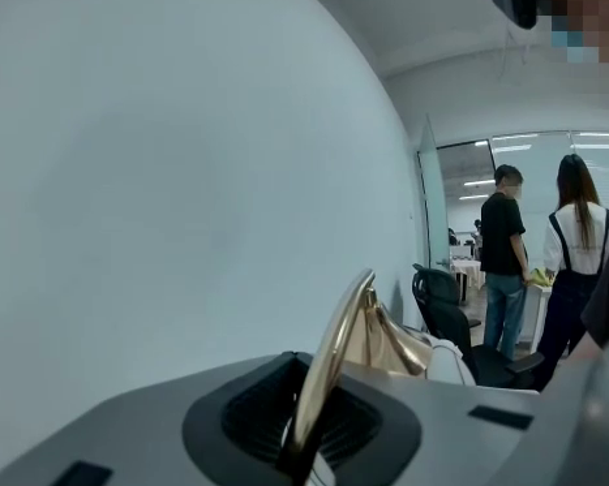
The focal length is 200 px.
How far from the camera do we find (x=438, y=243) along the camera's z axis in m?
1.63

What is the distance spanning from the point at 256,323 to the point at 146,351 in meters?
0.16

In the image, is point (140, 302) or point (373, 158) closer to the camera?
point (140, 302)

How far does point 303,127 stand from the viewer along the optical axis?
41.7 cm

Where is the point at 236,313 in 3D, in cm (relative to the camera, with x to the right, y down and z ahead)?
(-9.9, 10.4, 26.8)

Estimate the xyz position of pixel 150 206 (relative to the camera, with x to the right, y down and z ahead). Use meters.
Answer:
(-0.171, -0.043, 0.183)

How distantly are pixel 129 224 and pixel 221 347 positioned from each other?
0.20 m

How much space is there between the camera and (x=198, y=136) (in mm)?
230

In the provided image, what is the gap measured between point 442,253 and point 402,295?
0.76m

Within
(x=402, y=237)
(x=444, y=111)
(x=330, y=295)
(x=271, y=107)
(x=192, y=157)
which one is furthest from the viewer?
(x=444, y=111)

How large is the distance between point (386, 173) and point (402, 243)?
1.408 ft

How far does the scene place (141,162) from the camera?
173 millimetres

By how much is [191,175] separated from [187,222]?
2.43 inches

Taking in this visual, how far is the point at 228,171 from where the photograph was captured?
26.8 cm

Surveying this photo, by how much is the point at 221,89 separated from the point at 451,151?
263.3 centimetres

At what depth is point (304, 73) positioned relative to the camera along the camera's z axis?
0.44 meters

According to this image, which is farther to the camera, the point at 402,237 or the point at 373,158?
the point at 402,237

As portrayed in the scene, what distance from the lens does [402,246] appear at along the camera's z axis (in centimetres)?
112.4

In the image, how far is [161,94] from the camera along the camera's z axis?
0.600 feet

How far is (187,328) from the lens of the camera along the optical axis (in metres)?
0.21

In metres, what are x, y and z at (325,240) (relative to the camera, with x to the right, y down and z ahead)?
(0.049, -0.006, 0.462)

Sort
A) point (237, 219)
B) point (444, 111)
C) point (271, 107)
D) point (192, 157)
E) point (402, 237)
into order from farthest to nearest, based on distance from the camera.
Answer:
point (444, 111) → point (402, 237) → point (271, 107) → point (237, 219) → point (192, 157)

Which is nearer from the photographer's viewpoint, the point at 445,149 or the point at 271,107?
the point at 271,107
